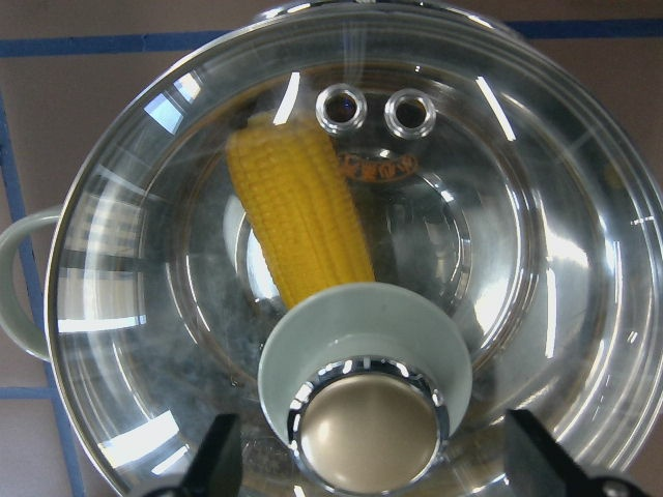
Question: how far r the fingers from the corn
Answer: 3.8 inches.

Question: How far must the end effector move forward until its tips are level with the lid?
Answer: 4.1 inches.

Question: Should you shift left or right to be lined up with the lid?
Answer: Right.

Question: Where does the lid lie vertically with respect to the gripper's line of approach, according to the wrist camera?
Answer: Up 1.7 inches.

